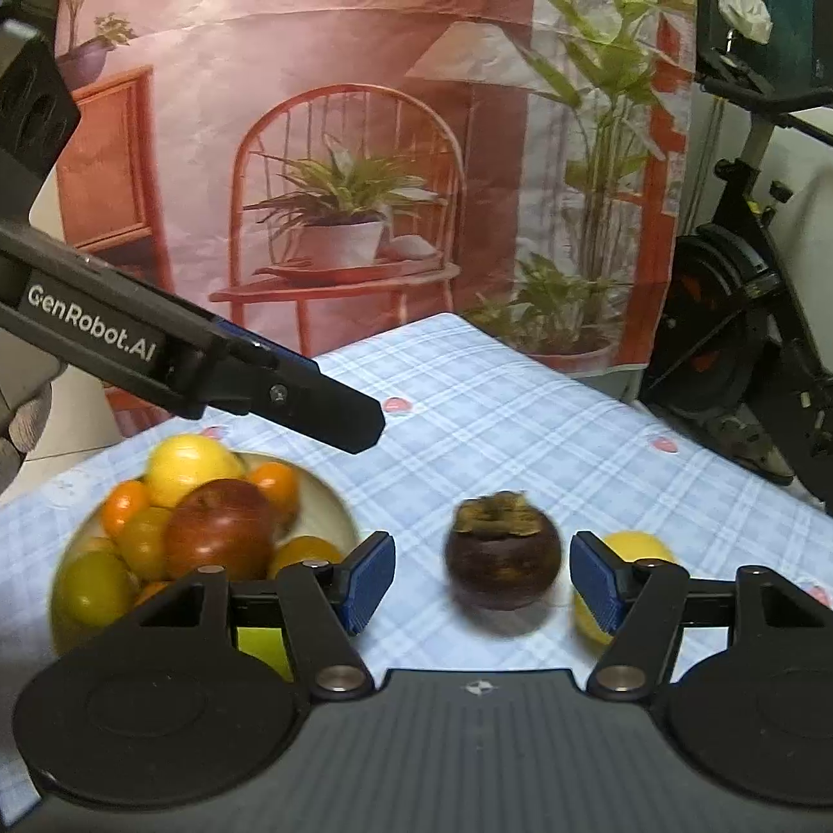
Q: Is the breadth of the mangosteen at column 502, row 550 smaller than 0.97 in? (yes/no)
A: No
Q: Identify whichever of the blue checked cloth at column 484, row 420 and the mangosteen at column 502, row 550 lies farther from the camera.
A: The blue checked cloth
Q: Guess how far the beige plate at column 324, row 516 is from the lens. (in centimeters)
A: 26.7 cm
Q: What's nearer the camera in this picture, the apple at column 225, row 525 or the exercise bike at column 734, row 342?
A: The apple
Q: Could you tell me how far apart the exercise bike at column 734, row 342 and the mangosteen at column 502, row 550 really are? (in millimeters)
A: 1006 mm
